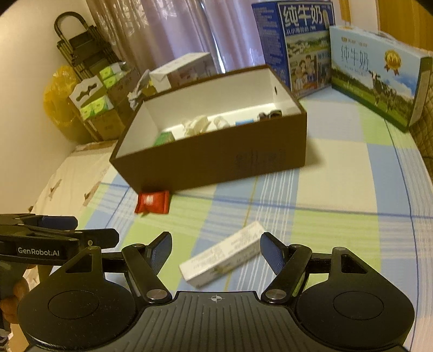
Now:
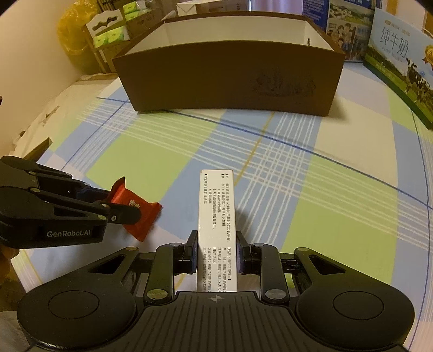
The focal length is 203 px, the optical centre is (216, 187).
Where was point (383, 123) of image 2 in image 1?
[358, 150]
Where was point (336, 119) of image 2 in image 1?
[313, 166]
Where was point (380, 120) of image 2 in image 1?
[354, 148]
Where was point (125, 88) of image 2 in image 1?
[125, 179]
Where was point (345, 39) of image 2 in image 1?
[309, 71]
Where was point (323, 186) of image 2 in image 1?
[307, 237]
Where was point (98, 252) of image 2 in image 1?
hidden
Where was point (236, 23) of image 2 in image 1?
[207, 89]
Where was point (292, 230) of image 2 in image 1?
hidden
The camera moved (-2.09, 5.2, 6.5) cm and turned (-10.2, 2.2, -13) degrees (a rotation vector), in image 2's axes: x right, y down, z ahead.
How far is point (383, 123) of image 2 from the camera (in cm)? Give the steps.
Same point in image 1: (358, 150)
Lens distortion: too large to triangulate
Depth by eye ≈ 26.8 cm
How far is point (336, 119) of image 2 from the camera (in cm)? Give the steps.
Same point in image 1: (313, 166)
Lens distortion: too large to triangulate
Depth by eye ≈ 27.9 cm
